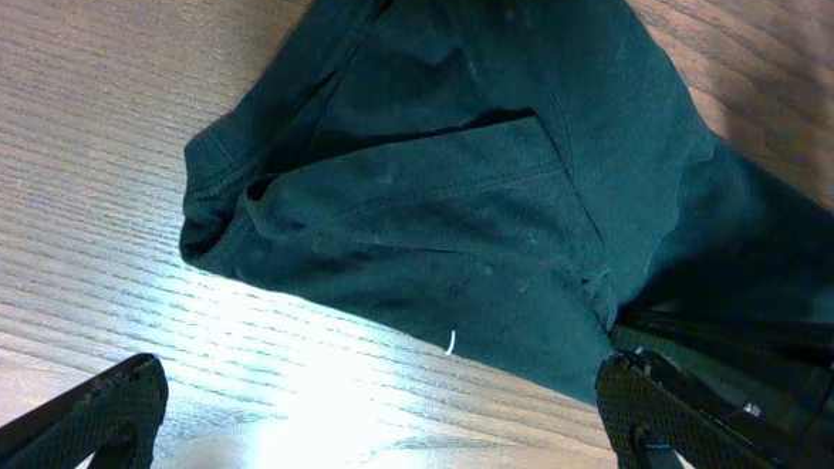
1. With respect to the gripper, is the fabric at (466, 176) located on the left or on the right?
Right.
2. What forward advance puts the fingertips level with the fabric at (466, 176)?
0.111 m.
